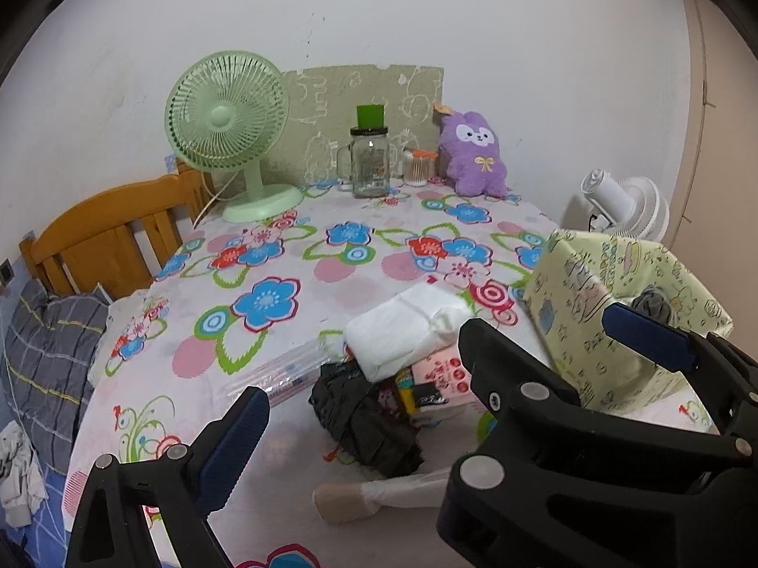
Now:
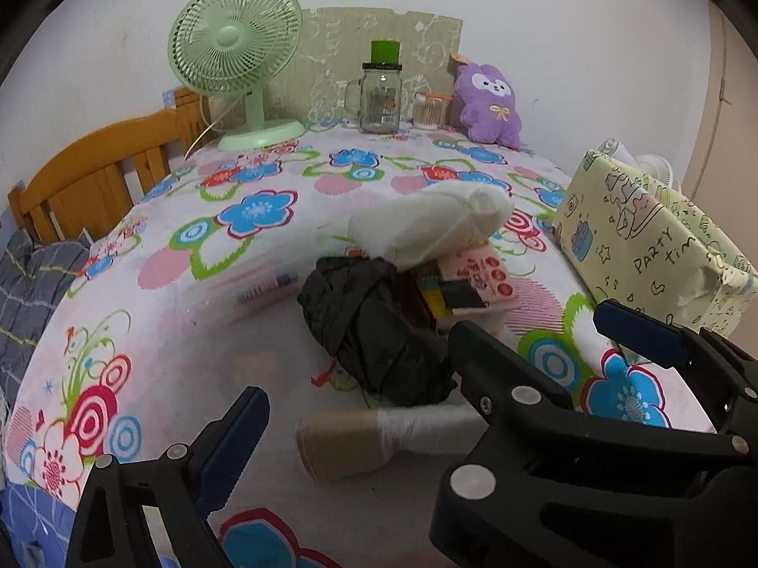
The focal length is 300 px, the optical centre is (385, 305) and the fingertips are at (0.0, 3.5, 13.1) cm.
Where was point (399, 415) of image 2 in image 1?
[375, 486]
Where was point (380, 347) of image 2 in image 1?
[368, 438]
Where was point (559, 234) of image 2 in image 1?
[530, 306]
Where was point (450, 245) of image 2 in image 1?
[420, 356]
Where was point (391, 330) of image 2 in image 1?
[374, 428]
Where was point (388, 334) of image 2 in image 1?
[372, 431]
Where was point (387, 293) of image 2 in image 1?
[371, 403]
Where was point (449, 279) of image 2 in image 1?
[419, 383]
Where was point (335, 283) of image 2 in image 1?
[335, 392]
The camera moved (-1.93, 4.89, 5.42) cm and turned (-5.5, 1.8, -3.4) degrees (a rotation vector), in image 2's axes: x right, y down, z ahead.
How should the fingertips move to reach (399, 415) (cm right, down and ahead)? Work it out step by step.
Same point in image 1: (375, 486)
Lens distortion: too large to triangulate
Depth by eye: about 10.6 cm
Right of the camera: about 0.5 cm
Down from the camera: about 4.1 cm
From the fingertips = (right, down, depth) - fingertips = (0.5, 4.1, 10.6) - (0.0, 3.5, 13.1) = (0.5, 0.6, -2.5) cm
Would closing now pinch that exact spot? maybe
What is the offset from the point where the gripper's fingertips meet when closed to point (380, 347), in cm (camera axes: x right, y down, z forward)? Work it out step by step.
Same point in image 1: (368, 438)
Lens distortion: too large to triangulate
Depth by eye: about 12.5 cm
Right of the camera = (x - centre x) * depth / focal length = (380 - 385) * 12.5 / 300 = -0.2 cm
Down from the camera = (y - centre y) * depth / focal length = (347 - 305) * 12.5 / 300 = 1.8 cm
From the fingertips = (right, down, depth) - fingertips = (-0.2, 1.8, 12.5) - (0.0, 3.5, 13.1) = (-0.2, -1.7, -0.6) cm
Would closing now pinch that exact spot? no
